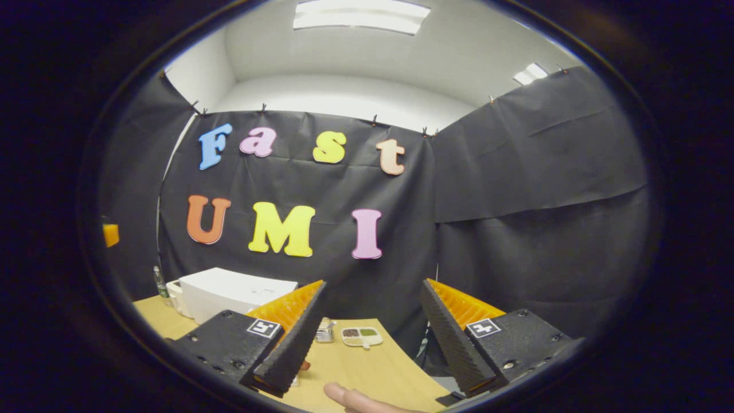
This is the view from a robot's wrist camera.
Q1. Work out how far pixel column 311, row 78 is from the camera's viewpoint.
a) 108.8 centimeters
b) 76.4 centimeters
A1. a

Q2. Which would the camera see as farther away: pixel column 363, row 145 or the microwave oven at column 229, row 292?
a) the microwave oven at column 229, row 292
b) pixel column 363, row 145
A2. b

Q3. From the camera's point of view, is pixel column 407, row 222 or pixel column 487, row 260 farther away?
a) pixel column 487, row 260
b) pixel column 407, row 222
A3. b

Q4. please estimate depth for pixel column 366, row 298
a) 32.7 centimeters
b) 89.8 centimeters
c) 148.8 centimeters
d) 54.1 centimeters
A4. b

